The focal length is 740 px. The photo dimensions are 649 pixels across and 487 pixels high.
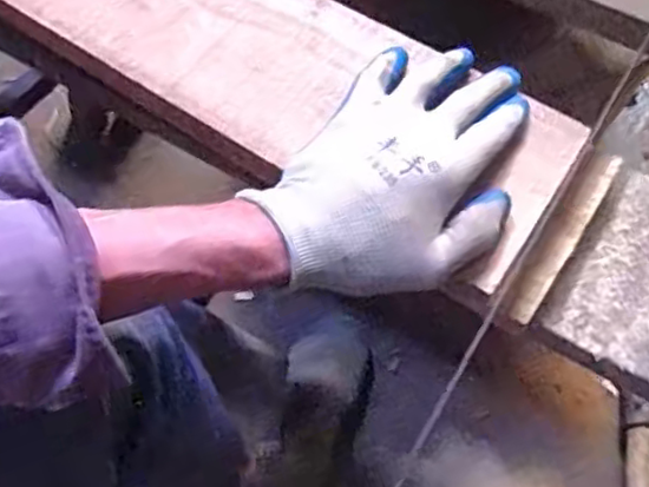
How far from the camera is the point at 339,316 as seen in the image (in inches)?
36.27

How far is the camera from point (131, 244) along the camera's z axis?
14.10 inches

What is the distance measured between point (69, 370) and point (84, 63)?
25.2 centimetres

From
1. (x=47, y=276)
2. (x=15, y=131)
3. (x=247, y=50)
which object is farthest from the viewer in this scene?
(x=247, y=50)

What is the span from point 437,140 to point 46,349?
22.8 centimetres

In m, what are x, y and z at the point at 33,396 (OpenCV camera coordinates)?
(-0.131, 0.068, 0.347)

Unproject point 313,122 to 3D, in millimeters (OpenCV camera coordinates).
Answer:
(-6, -77, 462)

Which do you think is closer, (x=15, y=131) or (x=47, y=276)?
(x=47, y=276)

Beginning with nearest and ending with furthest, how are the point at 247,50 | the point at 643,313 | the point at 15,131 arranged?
the point at 15,131 < the point at 643,313 < the point at 247,50

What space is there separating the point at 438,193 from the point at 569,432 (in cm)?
55.7

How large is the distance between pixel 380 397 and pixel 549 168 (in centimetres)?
49.6

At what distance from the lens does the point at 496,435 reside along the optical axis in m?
0.867

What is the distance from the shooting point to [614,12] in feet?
1.811

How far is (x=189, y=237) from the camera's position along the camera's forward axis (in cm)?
36.8

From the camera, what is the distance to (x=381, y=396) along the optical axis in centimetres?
88.1

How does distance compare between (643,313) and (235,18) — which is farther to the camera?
(235,18)

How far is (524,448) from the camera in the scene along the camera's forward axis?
2.810 ft

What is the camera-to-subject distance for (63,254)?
33.0 cm

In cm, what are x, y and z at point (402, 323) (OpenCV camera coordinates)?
(9.6, 9.5, 90.3)

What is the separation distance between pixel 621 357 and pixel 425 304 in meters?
0.487

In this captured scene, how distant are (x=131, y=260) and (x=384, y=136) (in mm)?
155

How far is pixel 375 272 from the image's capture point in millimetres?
396

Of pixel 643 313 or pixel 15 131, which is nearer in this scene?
pixel 15 131
